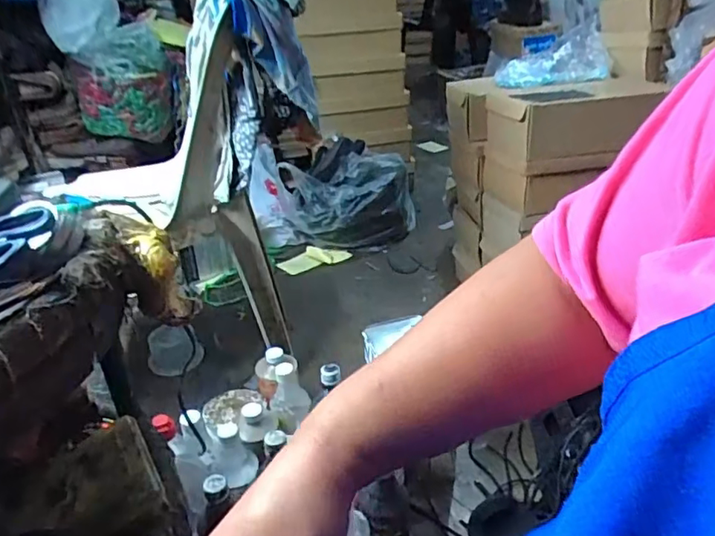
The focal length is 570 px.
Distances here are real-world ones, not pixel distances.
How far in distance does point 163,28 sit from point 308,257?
2.583 feet

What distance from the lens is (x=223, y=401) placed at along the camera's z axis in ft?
3.235

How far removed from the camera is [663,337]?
0.185 meters

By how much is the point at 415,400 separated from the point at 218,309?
3.778 ft

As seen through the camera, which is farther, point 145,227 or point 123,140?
point 123,140

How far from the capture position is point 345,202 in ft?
5.238

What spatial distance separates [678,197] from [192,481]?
751 millimetres

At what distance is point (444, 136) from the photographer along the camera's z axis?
2604 millimetres

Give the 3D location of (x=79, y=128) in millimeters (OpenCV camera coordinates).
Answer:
(-794, -400, 1617)

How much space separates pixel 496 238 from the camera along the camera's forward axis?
1.184 metres

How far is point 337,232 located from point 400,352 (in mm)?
1292

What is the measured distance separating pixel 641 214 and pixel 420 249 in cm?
138.0

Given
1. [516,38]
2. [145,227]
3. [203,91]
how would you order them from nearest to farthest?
[145,227]
[203,91]
[516,38]

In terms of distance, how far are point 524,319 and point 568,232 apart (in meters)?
0.058

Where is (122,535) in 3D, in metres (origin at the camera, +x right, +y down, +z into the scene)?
(-0.207, 0.236, 0.499)

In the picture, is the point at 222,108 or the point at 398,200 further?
the point at 398,200

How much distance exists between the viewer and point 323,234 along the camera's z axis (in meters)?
1.600

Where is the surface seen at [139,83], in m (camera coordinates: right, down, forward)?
(-0.604, -0.511, 1.569)

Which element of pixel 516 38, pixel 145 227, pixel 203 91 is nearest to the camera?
pixel 145 227

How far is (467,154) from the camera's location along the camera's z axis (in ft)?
3.986

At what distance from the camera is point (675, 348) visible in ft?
0.582

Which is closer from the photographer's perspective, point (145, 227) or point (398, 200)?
point (145, 227)

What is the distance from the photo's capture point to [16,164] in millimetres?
1439
